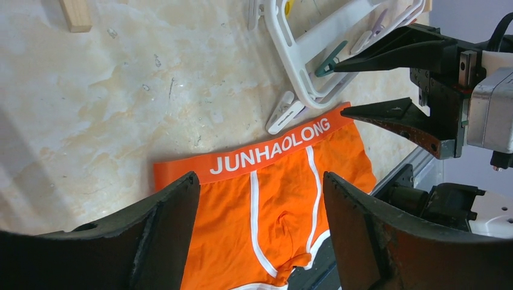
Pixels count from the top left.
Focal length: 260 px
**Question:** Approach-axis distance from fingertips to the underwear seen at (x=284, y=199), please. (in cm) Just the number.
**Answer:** 7.4

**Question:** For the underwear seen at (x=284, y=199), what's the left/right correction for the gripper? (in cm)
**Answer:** right by 2.9

